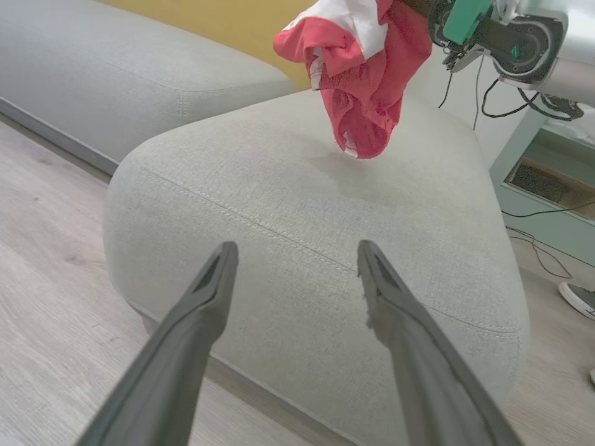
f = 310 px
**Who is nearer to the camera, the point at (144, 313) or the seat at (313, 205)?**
the seat at (313, 205)

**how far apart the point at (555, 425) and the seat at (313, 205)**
71.8 cm

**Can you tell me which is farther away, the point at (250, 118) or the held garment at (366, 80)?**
the point at (250, 118)

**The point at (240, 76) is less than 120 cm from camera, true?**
yes

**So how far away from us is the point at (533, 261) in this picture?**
110.4 cm

